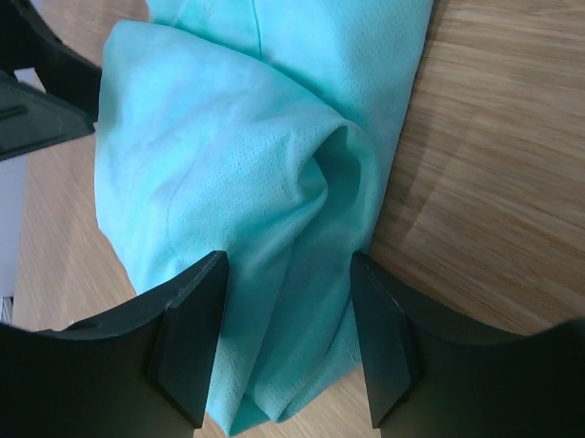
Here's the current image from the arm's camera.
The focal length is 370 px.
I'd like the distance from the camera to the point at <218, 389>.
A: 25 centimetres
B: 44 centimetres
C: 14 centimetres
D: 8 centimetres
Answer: C
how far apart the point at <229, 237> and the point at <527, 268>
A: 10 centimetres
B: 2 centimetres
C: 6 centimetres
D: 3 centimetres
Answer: A
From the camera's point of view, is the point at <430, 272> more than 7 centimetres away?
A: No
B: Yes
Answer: B
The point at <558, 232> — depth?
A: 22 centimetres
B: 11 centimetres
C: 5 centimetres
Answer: B
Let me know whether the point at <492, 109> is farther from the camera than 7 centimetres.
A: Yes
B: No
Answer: A
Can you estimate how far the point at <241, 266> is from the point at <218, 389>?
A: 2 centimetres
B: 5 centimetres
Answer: B
